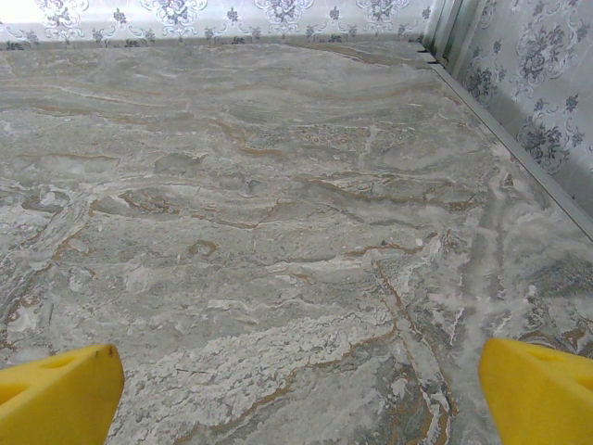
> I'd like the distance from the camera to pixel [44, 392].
about 6.8 cm
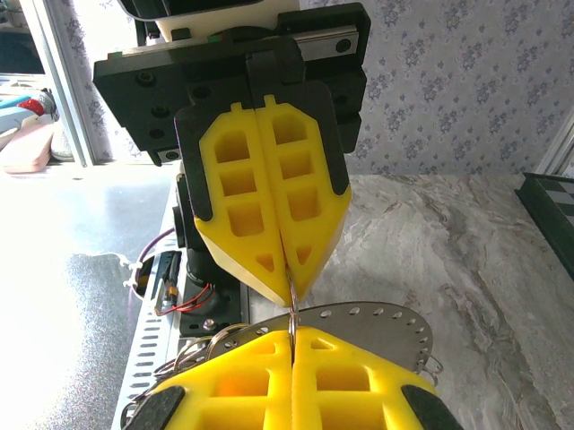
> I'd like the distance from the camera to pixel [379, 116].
about 70.3 cm
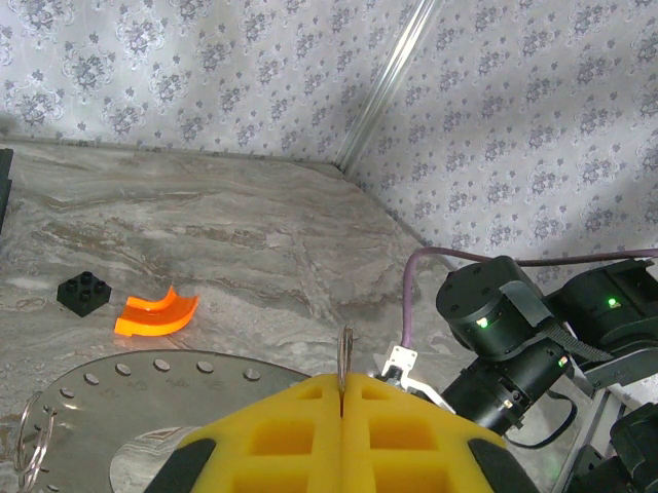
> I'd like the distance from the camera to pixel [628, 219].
about 67.7 cm
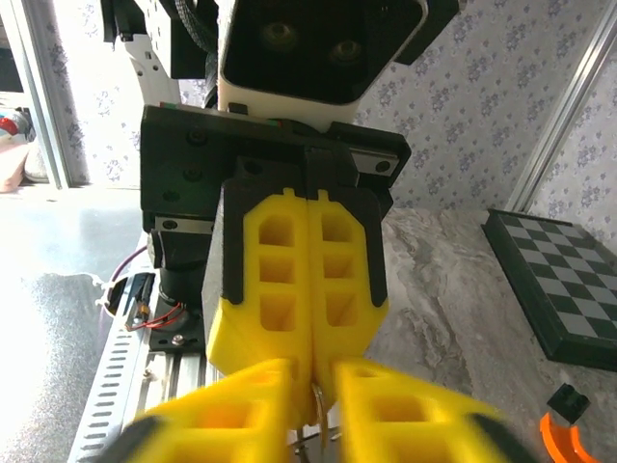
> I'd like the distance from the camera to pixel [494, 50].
about 72.2 cm
